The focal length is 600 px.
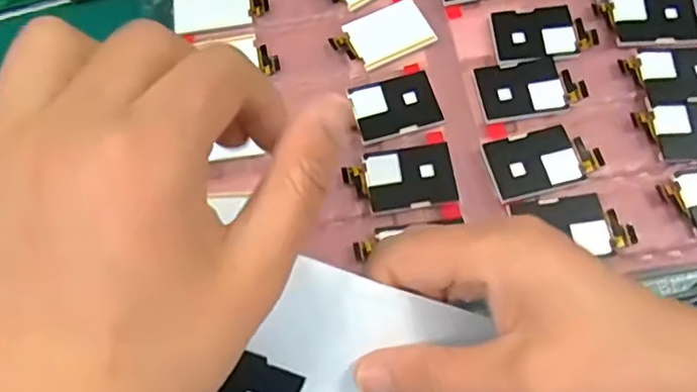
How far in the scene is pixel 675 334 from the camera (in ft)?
0.597

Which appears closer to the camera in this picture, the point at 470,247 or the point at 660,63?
the point at 470,247

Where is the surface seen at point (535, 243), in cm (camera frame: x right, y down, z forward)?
(5.8, 1.5, 18.8)

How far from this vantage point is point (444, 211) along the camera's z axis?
31.5 cm

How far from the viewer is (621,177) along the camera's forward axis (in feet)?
1.056

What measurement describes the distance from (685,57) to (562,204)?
11.9 centimetres

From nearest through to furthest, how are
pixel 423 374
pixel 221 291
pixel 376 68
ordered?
1. pixel 221 291
2. pixel 423 374
3. pixel 376 68

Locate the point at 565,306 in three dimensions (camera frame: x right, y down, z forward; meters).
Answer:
(0.064, 0.033, 0.179)

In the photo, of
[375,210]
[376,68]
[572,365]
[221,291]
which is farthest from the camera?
[376,68]

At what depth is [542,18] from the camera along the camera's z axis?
35.6 centimetres

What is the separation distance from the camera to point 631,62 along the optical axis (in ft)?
1.125

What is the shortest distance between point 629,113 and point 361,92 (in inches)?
5.83

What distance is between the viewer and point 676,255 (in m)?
0.304

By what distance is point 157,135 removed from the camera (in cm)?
14.7

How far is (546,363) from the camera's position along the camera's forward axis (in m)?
0.177

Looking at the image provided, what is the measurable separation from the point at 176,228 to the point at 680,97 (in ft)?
0.978

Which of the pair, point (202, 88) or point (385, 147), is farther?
point (385, 147)

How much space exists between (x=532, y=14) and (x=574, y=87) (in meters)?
0.053

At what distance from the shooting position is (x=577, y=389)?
6.86 inches

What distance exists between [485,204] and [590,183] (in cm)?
5.7

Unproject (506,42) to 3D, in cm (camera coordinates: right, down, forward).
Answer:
(9.2, -8.9, 35.2)

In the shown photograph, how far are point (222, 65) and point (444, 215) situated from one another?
0.177 meters
